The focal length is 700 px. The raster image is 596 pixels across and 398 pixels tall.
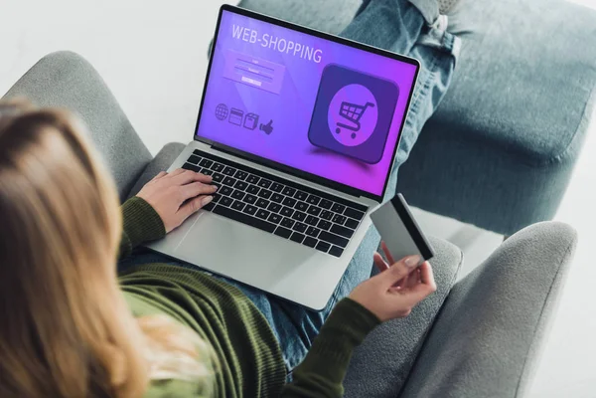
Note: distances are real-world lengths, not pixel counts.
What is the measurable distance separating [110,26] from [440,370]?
1.88 metres

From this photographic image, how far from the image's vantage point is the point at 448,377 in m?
0.87

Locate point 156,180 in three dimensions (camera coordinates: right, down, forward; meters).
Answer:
(-0.24, -0.03, 1.21)

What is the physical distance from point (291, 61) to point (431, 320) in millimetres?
503

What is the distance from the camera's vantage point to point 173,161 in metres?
1.37

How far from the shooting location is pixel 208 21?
2.40 meters

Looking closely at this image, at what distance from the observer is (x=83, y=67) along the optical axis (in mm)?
1272

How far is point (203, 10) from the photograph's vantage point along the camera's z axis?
2.44 m

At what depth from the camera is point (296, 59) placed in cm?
121

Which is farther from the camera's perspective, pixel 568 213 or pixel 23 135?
pixel 568 213

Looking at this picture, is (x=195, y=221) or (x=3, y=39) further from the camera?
(x=3, y=39)

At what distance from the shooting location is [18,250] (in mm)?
621

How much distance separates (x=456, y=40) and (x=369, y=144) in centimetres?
38

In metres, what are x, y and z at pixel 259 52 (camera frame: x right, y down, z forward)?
(-0.07, -0.25, 1.21)

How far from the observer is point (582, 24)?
65.0 inches

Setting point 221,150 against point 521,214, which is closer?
point 221,150

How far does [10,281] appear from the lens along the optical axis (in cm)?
63

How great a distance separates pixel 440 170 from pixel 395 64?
498 millimetres

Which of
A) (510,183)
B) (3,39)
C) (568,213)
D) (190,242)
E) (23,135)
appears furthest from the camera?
(3,39)

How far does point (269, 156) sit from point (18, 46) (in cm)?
145

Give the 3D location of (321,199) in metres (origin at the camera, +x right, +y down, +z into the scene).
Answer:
(0.04, 0.00, 1.24)

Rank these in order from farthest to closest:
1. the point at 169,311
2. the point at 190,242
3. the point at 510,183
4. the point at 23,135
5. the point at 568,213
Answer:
the point at 568,213 → the point at 510,183 → the point at 190,242 → the point at 169,311 → the point at 23,135

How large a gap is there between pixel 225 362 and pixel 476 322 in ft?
1.10
